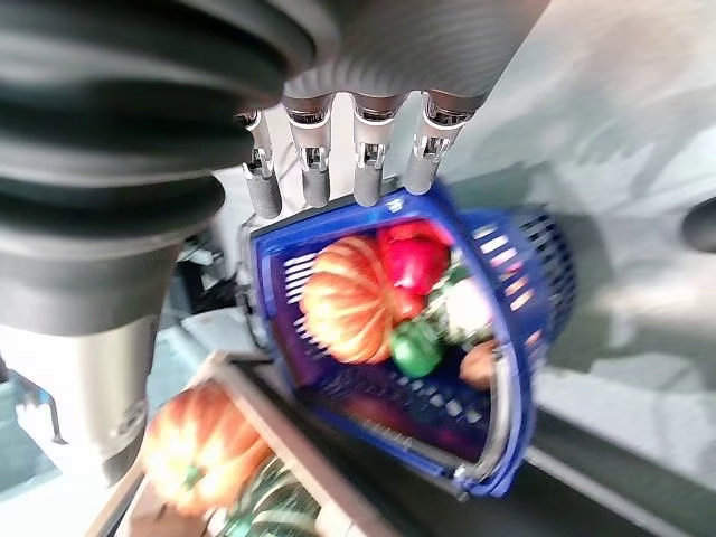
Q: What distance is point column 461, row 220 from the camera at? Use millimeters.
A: It's about 335 mm away.
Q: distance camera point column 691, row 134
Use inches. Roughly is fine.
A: Around 18 in.
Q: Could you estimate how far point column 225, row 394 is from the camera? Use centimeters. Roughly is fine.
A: Close to 64 cm.
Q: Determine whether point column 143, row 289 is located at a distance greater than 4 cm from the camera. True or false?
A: true
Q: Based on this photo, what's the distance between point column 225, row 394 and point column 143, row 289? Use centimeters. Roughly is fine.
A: Somewhere around 63 cm.
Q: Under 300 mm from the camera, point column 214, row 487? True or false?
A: false
